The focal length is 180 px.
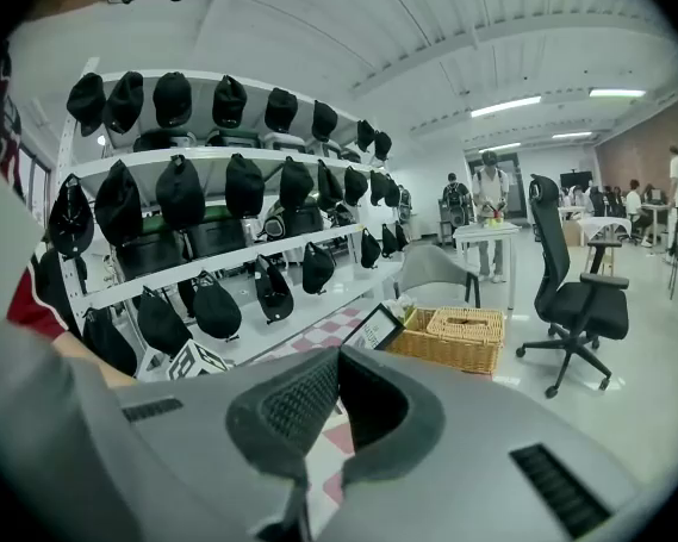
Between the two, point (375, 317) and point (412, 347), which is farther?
point (375, 317)

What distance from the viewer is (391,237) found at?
4.278 feet

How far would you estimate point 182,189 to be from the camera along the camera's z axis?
1.314 ft

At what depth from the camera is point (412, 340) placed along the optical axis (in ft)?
1.400

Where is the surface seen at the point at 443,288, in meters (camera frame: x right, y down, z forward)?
(1.302, 0.235, 2.050)

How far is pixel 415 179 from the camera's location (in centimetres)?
423.8

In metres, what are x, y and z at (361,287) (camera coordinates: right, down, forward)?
(0.150, 0.112, 1.187)

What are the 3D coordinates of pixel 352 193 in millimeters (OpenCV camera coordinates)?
(79, -464, 1016)

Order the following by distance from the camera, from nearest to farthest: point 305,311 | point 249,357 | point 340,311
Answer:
point 249,357, point 340,311, point 305,311

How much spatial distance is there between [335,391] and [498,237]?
1.858m

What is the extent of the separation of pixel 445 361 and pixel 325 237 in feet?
2.463

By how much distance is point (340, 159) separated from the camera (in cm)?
119.3

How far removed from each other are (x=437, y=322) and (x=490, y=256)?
253.2 centimetres

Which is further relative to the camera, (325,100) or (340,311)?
(325,100)

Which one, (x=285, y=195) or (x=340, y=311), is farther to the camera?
(x=340, y=311)

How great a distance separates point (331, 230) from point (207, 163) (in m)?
0.668

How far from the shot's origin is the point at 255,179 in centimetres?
55.4

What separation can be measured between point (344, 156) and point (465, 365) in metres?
1.453

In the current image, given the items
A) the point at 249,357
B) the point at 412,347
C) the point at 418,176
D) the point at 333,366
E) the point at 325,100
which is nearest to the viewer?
the point at 333,366

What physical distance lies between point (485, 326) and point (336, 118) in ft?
3.852

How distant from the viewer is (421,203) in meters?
4.371

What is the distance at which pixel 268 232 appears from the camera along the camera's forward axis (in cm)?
101.3

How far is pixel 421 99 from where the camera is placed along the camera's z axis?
1.990m
